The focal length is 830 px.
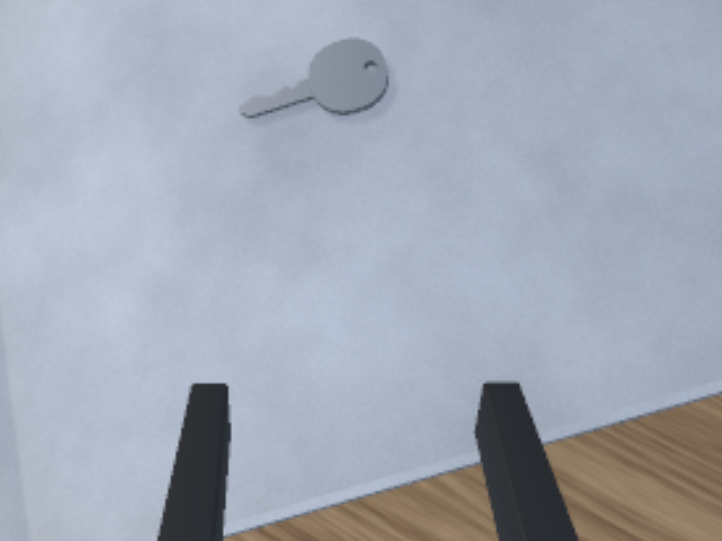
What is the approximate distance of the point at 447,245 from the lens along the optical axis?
235mm

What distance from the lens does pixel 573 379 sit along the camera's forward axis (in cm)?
22.3

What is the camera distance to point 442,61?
249 mm

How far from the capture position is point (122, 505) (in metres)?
0.23

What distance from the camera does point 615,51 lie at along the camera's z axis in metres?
0.24

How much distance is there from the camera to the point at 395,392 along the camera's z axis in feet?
0.75

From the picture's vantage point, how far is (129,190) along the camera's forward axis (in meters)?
0.25

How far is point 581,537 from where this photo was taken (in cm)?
21.7

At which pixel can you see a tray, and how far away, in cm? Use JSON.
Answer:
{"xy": [510, 177], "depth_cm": 23.8}

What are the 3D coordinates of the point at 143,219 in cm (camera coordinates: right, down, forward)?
(-6.7, -1.6, 24.9)

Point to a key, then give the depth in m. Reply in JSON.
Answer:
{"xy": [332, 82], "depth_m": 0.248}
